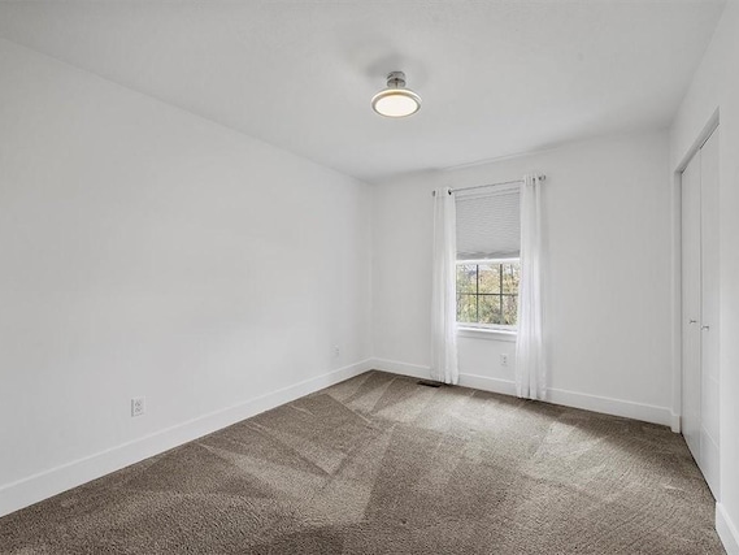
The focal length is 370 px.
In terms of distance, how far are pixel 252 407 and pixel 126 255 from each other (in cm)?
170

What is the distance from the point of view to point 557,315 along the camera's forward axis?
3.72 metres

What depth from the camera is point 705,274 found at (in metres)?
2.28

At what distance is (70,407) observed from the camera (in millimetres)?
2367

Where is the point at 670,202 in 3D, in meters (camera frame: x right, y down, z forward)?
(2.53, -0.63, 3.04)

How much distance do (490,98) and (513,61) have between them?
1.50 feet

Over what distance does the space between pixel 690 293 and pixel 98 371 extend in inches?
164

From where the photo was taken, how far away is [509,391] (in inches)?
158

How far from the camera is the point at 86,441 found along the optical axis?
243cm

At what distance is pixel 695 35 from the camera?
194 cm

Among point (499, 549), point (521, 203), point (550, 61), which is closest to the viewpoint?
point (499, 549)

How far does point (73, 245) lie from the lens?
2375 mm

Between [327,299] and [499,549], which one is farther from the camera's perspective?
[327,299]

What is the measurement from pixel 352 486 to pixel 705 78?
3192 mm

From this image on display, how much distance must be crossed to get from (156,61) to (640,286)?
4.11 metres

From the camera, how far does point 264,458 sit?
107 inches

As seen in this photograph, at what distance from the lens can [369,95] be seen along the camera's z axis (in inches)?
105

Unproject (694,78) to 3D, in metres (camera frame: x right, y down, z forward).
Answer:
(2.08, -1.27, 2.32)

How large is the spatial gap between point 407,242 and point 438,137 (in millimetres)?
1580

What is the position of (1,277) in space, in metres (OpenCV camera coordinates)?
(-2.00, 0.00, 2.09)

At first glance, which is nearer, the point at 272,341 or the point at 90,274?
the point at 90,274

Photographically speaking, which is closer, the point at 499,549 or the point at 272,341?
the point at 499,549

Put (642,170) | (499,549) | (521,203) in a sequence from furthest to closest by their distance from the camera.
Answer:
(521,203)
(642,170)
(499,549)
